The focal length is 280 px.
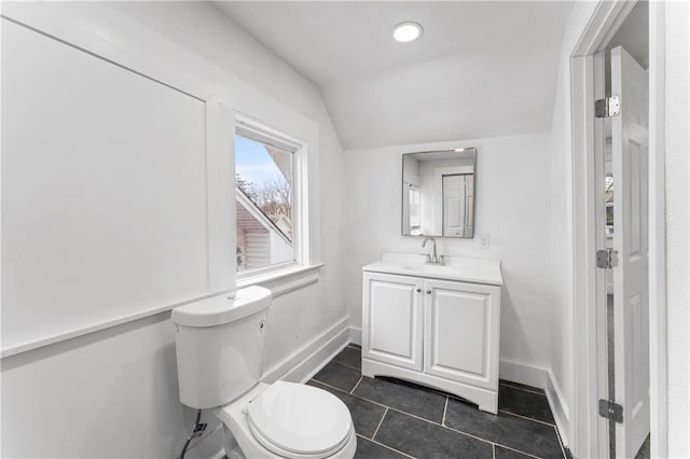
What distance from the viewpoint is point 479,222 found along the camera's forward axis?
2193mm

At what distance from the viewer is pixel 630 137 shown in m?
1.27

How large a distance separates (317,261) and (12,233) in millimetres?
1634

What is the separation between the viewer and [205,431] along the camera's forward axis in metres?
1.32

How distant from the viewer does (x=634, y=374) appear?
131cm

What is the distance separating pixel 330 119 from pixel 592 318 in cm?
218

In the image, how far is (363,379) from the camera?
6.89 ft

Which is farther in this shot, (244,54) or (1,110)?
(244,54)

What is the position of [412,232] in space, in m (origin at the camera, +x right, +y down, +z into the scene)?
(0.58, 0.02, 2.43)

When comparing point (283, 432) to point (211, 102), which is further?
point (211, 102)

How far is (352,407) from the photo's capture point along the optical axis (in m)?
1.79

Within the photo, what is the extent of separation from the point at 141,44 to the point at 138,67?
0.34 feet

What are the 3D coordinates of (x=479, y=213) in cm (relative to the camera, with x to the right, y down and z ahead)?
(104, -12, 219)

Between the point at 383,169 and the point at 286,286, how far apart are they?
1.33m

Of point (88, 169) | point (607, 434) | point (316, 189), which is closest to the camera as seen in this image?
point (88, 169)

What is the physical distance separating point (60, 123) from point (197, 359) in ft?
3.08

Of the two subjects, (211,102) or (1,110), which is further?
(211,102)

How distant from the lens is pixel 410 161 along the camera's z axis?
2.42m

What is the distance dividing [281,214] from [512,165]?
174 cm

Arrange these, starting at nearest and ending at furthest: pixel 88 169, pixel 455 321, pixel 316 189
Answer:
pixel 88 169 → pixel 455 321 → pixel 316 189

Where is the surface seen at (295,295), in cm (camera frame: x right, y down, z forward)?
(-35, 48, 202)

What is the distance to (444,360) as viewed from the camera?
1.87 m

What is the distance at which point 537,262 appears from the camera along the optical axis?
2.01m
